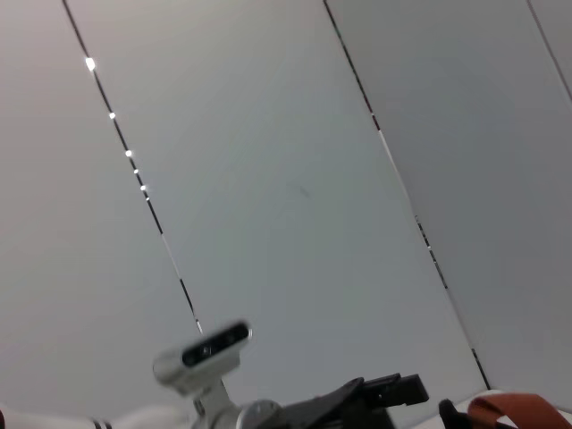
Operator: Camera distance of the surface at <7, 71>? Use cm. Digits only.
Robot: 81.9
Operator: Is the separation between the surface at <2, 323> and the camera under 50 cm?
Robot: no
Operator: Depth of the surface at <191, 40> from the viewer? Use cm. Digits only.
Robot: 87.9
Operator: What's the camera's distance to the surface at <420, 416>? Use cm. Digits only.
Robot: 87.8
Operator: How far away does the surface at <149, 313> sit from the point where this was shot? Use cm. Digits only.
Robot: 82.3
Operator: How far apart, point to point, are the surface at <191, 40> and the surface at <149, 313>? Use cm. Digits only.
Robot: 43.8
